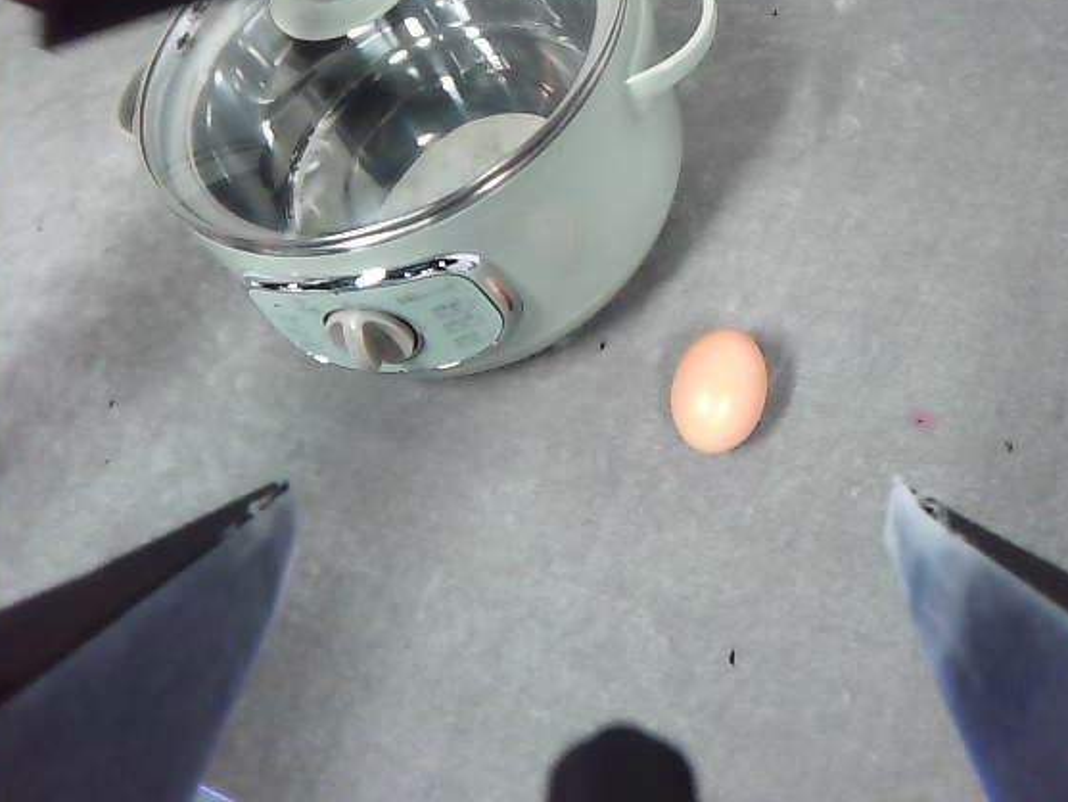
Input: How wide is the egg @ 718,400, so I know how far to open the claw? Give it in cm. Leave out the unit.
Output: 4.2
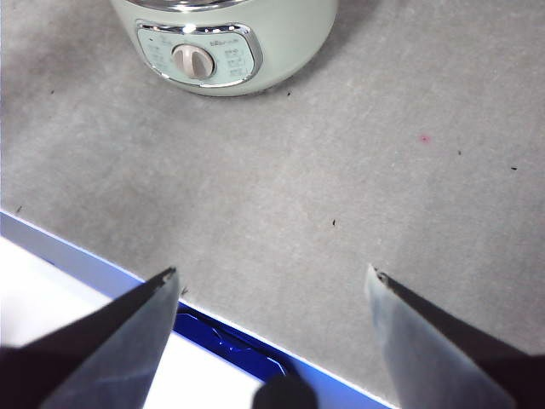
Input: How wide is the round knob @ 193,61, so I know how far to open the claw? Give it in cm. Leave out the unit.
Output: 3.8
